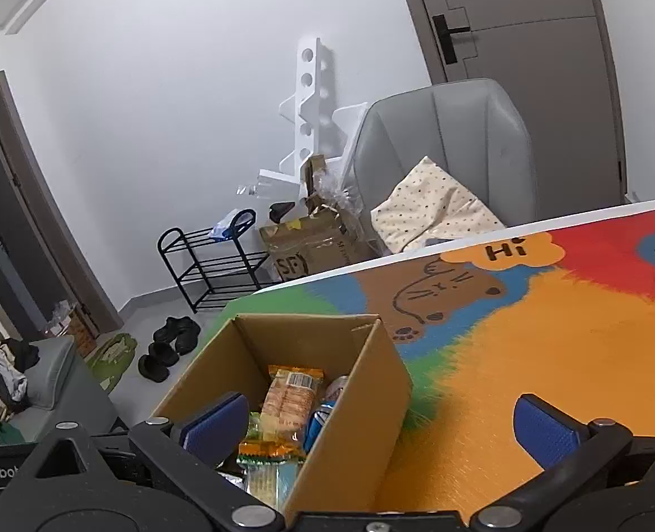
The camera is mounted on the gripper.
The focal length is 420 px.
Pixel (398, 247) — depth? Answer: 106.7cm.
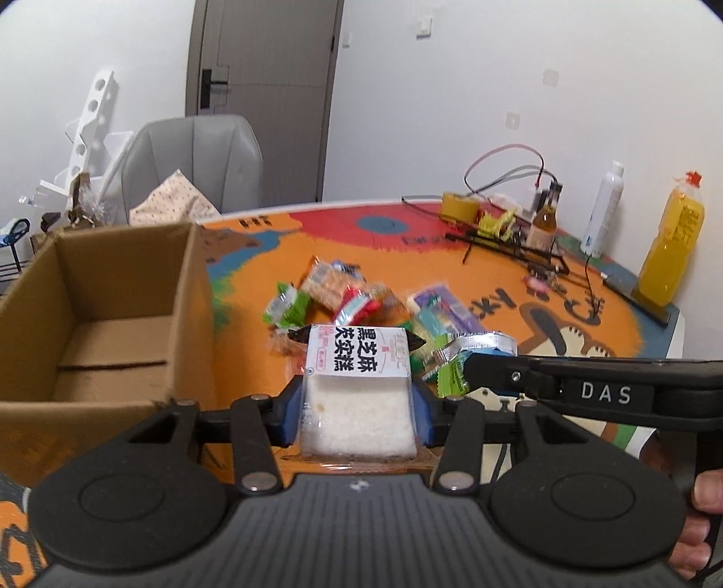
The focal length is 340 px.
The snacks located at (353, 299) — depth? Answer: 30.3cm.
